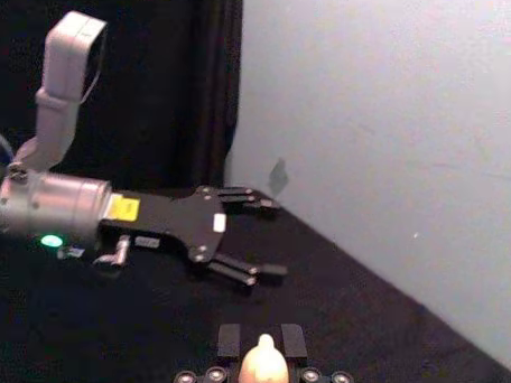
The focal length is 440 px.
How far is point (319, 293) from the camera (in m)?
0.532
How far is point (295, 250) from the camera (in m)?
0.646
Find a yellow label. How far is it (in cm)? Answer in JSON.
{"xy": [123, 208], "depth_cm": 35.4}
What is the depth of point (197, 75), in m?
0.968
